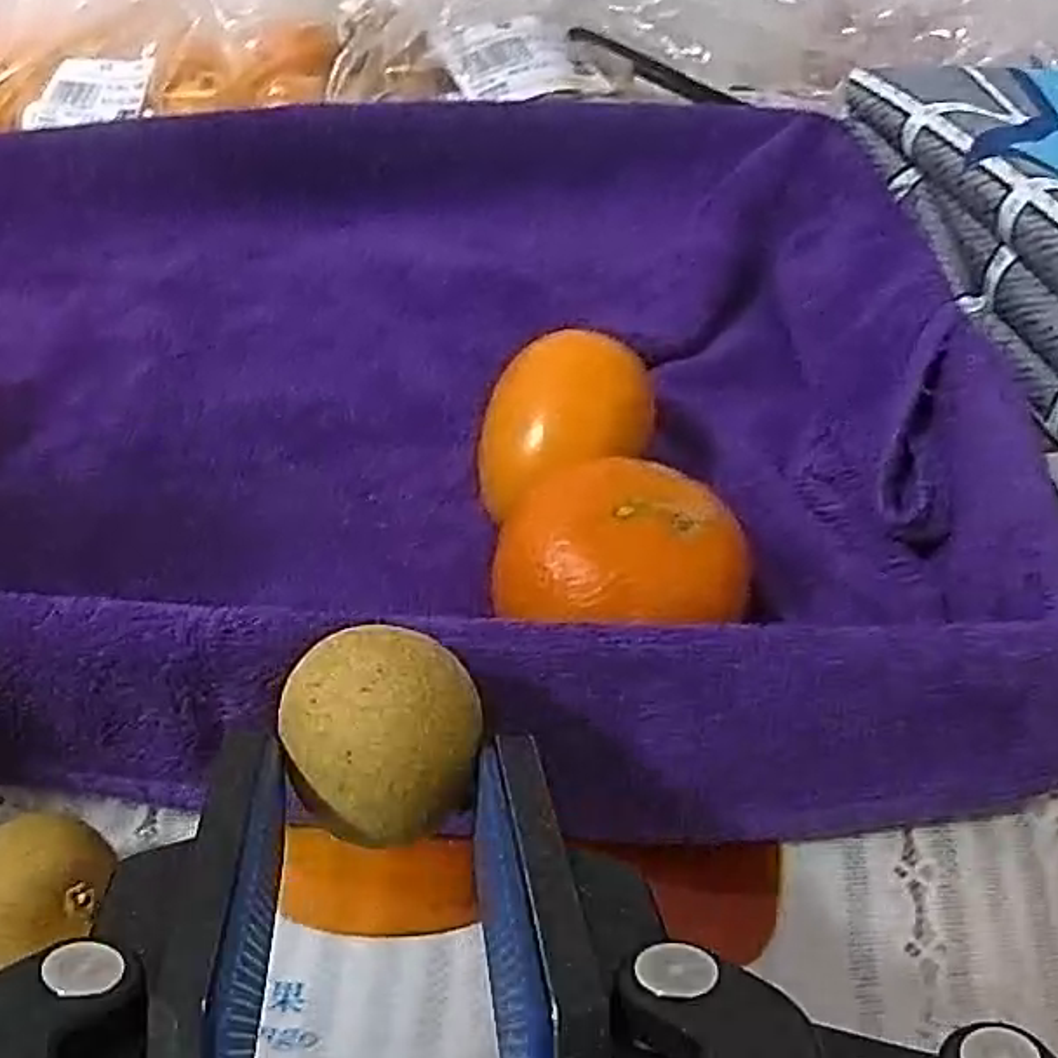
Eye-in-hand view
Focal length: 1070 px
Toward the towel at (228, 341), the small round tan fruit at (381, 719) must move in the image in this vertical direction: up.
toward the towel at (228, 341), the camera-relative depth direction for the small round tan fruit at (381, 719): farther
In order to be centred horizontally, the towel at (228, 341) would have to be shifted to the right.
